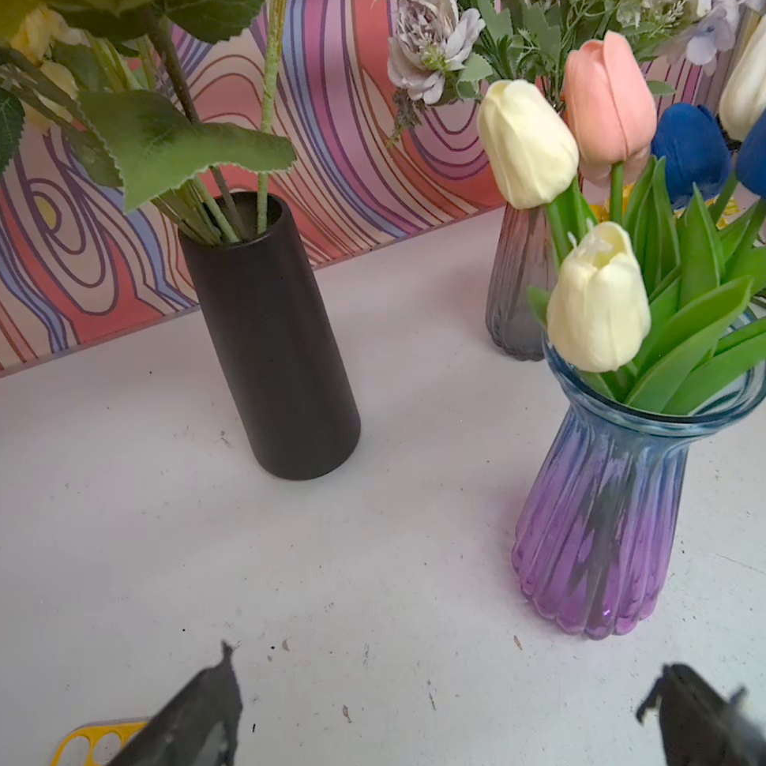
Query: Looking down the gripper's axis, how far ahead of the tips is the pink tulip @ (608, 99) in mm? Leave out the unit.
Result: 169
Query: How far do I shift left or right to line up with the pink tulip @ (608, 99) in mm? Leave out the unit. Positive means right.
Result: 65
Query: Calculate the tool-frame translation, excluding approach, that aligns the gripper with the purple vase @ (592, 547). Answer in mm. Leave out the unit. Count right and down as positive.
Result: (87, 119)
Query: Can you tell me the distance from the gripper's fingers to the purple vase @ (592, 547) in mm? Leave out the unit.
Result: 227
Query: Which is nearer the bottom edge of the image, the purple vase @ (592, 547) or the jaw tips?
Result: the jaw tips
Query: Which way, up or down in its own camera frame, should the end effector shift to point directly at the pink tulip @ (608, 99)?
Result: up
